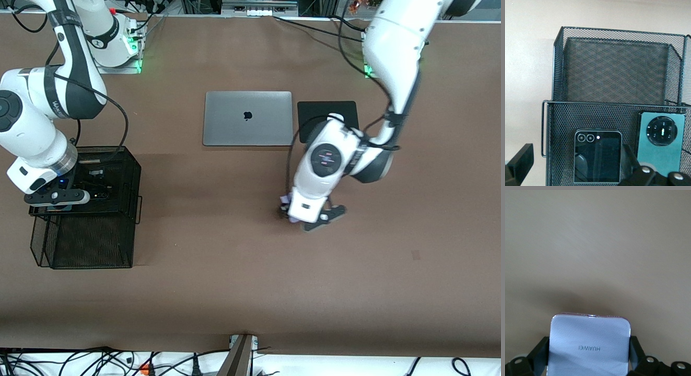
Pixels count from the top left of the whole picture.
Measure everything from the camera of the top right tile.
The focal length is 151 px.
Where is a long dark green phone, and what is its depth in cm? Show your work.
Pixel: (661, 143)
Opposite edges: (637, 141), (681, 145)
Size in pixels = √((681 - 637)² + (145 - 141)²) = 44 px
Physical size ≈ 6.8 cm
Distance = focal length · physical size / size in pixels = 151 · 6.8 / 44 = 23.3 cm
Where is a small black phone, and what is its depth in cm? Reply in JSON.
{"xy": [597, 155], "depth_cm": 22.9}
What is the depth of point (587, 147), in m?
0.23
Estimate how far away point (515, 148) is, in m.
0.36
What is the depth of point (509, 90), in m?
0.36
